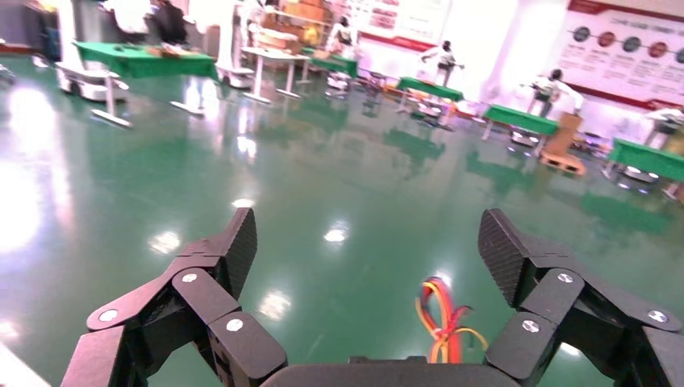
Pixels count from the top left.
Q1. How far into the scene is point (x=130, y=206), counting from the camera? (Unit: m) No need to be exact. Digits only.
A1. 2.1

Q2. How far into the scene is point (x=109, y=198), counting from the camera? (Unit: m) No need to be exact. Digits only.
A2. 2.1

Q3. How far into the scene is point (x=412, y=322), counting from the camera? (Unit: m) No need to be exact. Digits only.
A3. 1.7

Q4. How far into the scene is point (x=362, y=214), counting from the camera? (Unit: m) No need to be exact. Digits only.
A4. 2.6

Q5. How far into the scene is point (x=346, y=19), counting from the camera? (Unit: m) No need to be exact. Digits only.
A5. 6.9

